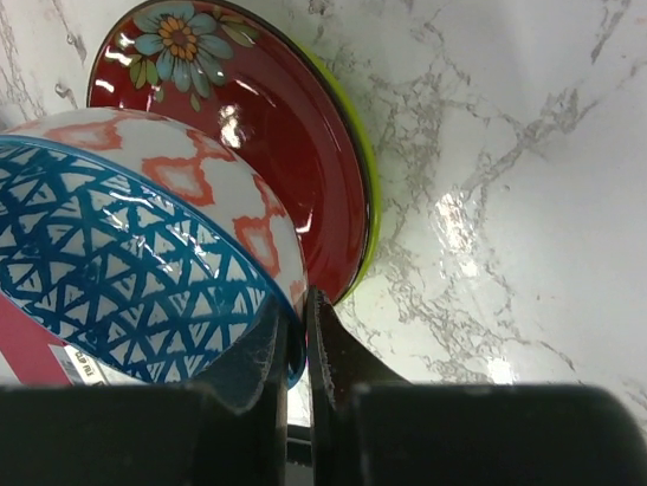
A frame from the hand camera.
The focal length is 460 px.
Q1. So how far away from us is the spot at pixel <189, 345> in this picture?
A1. ~0.180 m.

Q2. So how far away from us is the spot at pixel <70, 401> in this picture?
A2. ~0.033 m.

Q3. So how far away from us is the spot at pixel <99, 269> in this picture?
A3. ~0.171 m.

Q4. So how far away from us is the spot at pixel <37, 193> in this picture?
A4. ~0.144 m.

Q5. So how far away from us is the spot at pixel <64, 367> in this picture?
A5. ~0.456 m.

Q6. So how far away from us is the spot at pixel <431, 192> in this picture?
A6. ~0.189 m.

